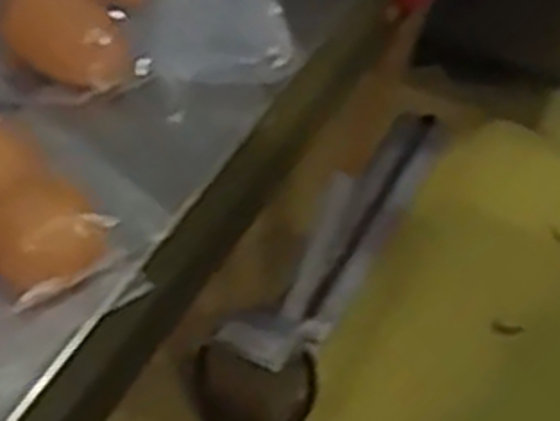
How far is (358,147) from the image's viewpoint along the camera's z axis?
171.2 centimetres

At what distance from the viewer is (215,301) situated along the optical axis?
1773mm

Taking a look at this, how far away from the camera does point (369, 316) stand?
195.1cm

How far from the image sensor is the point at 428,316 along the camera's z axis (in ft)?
6.68

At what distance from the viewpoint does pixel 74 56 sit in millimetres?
826

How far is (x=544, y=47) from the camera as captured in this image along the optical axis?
7.026 ft

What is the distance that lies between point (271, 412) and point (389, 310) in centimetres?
43.1

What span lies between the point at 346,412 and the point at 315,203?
1.072 feet

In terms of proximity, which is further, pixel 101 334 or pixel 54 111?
pixel 54 111

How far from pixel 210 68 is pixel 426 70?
1.31 m

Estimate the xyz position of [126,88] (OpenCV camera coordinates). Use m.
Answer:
(-0.115, -0.091, 0.839)

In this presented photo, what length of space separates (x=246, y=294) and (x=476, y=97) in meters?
0.69

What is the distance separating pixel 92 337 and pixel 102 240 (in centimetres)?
6.1

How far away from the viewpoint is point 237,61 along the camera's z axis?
0.85 m

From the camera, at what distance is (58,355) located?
2.249ft

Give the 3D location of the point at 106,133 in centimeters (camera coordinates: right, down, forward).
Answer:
(-12.8, -5.7, 83.4)

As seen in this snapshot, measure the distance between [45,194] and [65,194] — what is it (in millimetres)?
12

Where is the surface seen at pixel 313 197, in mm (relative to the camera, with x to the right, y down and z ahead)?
(54, -20, 1740)

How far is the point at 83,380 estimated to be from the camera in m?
0.72
